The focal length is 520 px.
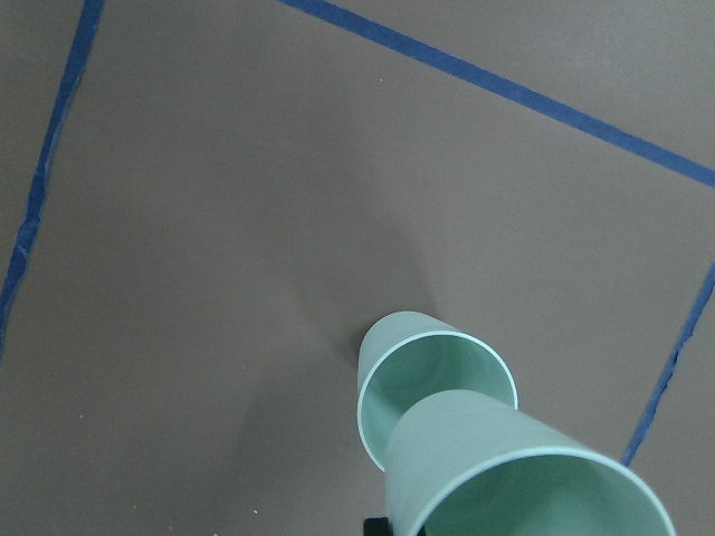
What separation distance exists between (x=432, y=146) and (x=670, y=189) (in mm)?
150

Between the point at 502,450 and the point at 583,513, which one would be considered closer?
the point at 502,450

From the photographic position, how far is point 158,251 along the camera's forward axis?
0.291 meters

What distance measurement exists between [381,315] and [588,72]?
0.604 ft

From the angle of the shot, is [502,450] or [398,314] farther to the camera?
[398,314]

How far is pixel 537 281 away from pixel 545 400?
7.7cm

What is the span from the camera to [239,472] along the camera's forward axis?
1.037ft

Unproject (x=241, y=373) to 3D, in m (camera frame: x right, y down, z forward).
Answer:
(-0.068, 0.061, 0.307)

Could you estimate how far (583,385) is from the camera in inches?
12.99

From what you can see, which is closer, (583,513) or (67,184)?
(583,513)

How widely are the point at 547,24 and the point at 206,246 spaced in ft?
0.752

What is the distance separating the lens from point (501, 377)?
0.255m

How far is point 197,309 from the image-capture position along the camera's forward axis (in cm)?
29.8

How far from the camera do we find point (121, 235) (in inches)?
11.31

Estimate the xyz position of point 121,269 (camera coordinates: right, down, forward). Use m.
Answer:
(-0.132, 0.000, 0.290)

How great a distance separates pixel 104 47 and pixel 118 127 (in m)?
0.041

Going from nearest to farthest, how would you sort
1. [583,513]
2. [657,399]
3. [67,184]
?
[583,513] < [67,184] < [657,399]

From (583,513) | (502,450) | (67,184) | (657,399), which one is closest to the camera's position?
(502,450)

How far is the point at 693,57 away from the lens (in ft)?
0.987

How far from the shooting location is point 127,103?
0.276 m

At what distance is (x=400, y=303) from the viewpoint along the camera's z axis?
0.309m

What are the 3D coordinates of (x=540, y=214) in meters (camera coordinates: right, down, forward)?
(0.109, -0.033, 0.309)

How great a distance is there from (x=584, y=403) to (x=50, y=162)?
13.62 inches
